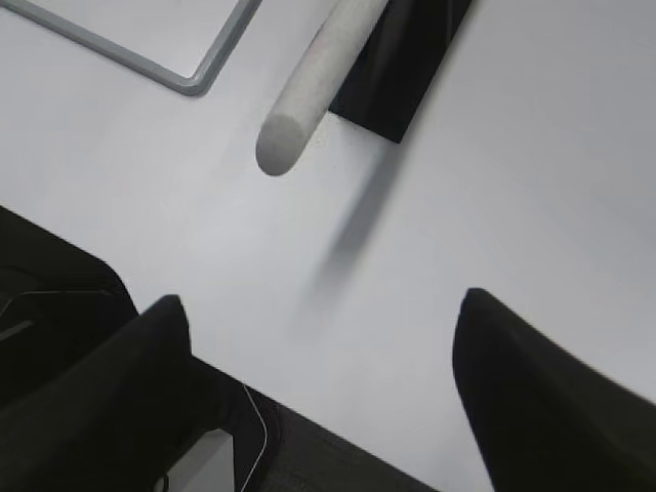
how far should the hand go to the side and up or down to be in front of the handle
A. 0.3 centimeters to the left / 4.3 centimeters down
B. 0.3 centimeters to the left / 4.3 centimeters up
B. 0.3 centimeters to the left / 4.3 centimeters up
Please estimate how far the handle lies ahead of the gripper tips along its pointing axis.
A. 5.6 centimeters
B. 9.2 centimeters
B. 9.2 centimeters
